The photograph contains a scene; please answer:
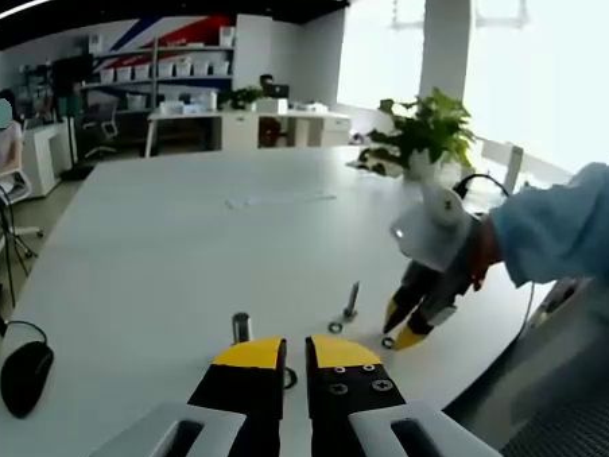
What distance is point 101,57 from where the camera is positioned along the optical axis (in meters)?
3.677

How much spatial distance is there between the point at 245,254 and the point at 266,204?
0.231 metres

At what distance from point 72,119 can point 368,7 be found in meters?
4.442

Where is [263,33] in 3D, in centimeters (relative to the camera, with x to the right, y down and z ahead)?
(-77.1, -380.9, 461.2)

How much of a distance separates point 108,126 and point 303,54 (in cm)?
393.9

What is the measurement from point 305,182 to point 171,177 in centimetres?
43.2

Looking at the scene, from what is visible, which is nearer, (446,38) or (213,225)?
(213,225)

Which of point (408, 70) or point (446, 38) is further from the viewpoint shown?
point (408, 70)

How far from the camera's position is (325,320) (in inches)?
14.72

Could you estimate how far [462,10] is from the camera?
182.3 cm

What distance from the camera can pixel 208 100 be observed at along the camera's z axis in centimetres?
301.6

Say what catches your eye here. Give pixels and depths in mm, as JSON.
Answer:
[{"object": "white table", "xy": [177, 247], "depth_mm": 493}, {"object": "threaded stud", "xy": [352, 303], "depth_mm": 367}]

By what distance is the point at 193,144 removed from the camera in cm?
415.6

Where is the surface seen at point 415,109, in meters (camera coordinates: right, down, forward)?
(0.424, -0.438, 0.952)

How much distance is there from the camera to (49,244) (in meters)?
0.421

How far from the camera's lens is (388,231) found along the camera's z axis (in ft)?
2.066

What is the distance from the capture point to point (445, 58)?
222.1 cm

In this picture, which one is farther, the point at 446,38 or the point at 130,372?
the point at 446,38
